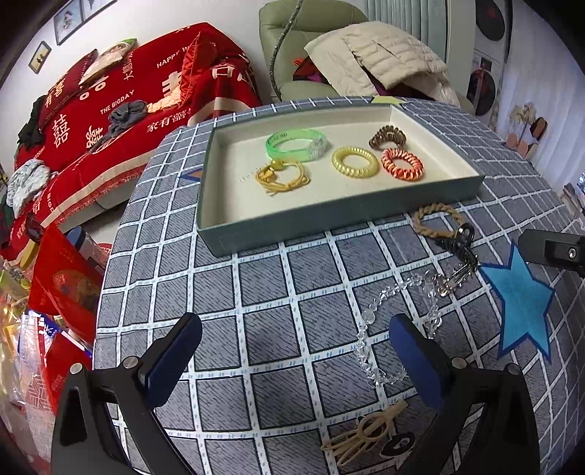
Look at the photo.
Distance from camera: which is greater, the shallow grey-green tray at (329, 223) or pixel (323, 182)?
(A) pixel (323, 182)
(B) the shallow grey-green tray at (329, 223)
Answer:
(A)
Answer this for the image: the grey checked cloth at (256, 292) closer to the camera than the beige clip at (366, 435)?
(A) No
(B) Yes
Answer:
(A)
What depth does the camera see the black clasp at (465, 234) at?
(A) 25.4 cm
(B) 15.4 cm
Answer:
(B)
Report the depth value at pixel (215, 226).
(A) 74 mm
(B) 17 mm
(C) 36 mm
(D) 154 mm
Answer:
(D)
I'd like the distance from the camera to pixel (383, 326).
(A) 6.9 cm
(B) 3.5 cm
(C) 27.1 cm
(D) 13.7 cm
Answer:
(D)
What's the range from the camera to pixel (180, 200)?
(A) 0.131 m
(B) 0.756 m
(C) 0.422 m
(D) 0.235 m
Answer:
(D)
